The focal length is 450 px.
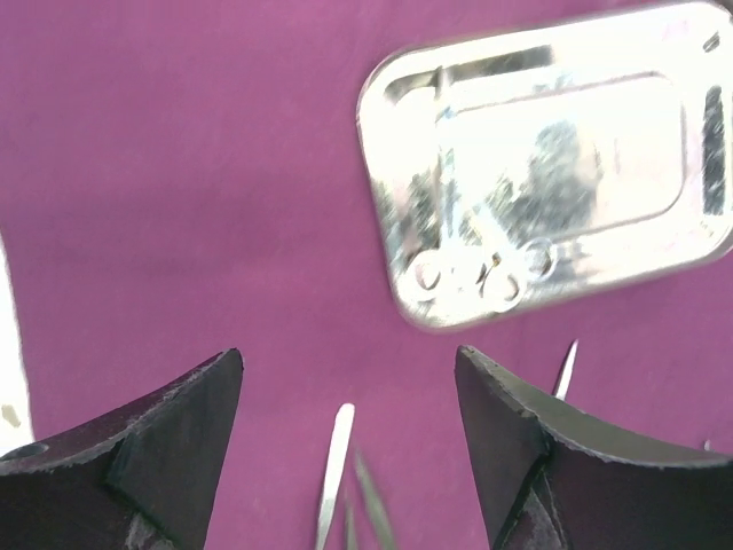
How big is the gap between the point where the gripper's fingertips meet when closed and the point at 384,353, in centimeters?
14.3

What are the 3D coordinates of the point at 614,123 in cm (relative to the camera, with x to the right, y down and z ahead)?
(15.1, -9.8, 27.7)

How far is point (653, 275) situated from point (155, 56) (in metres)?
0.336

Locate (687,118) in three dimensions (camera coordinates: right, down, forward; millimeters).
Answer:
(203, -103, 285)

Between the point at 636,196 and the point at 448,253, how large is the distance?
0.133m

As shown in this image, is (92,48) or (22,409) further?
(22,409)

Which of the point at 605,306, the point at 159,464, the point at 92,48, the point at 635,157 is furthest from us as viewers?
the point at 605,306

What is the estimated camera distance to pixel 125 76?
0.231 meters

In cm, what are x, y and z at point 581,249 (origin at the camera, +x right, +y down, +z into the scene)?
(13.6, -1.9, 29.2)

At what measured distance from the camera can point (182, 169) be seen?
245 mm

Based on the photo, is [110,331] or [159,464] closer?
[159,464]

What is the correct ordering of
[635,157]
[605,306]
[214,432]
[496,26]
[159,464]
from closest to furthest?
[159,464]
[214,432]
[496,26]
[635,157]
[605,306]

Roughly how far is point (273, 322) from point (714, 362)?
0.324m

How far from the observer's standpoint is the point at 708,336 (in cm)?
32.5

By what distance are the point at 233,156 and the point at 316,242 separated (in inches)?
2.63

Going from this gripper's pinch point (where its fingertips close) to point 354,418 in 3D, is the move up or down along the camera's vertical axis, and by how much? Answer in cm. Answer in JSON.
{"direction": "down", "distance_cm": 6.8}

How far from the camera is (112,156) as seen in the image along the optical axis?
0.238m

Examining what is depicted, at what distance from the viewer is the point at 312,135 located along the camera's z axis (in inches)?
9.93

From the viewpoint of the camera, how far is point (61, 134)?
0.763ft

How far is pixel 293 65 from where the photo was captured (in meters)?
0.243

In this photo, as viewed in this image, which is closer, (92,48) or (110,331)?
(92,48)

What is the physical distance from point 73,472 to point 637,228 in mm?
325

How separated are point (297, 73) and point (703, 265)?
0.984ft

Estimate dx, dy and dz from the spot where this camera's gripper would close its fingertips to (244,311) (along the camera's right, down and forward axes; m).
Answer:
(-0.070, -0.005, 0.120)

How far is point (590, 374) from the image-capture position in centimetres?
31.6

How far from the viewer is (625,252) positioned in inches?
11.73

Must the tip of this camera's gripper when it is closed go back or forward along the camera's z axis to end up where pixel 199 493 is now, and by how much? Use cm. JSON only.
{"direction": "back", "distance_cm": 4.0}
